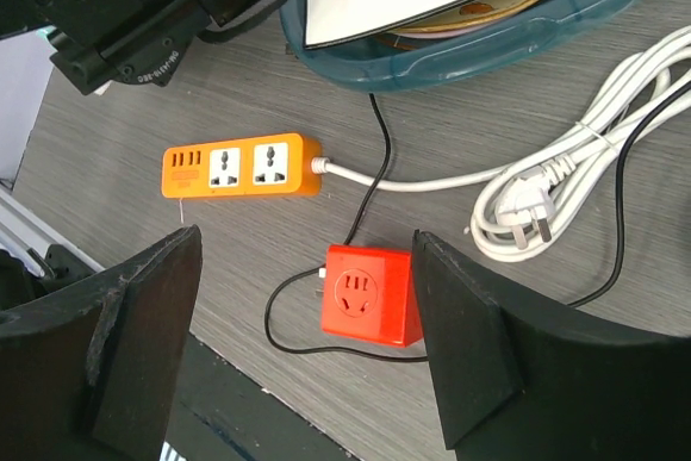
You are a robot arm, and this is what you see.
sideways offset the red cube socket vs gripper
Round it. Write numbers in words.
right four centimetres
Is the red cube socket still farther away than 10 centimetres along the line the tool tip is pointing? (Y/N)
N
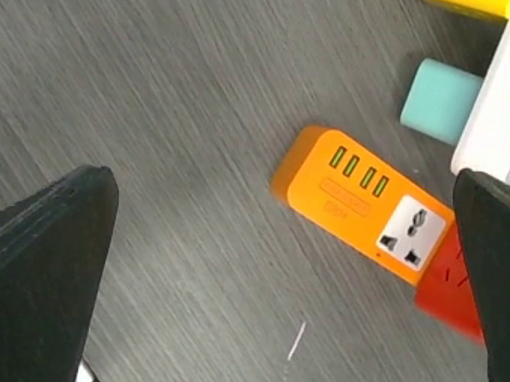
sideways offset the small teal block vs gripper
Round it. Write numbers in words.
right eight centimetres
Is the small teal block still farther away than 20 centimetres along the line the tool tip is pointing? (Y/N)
N
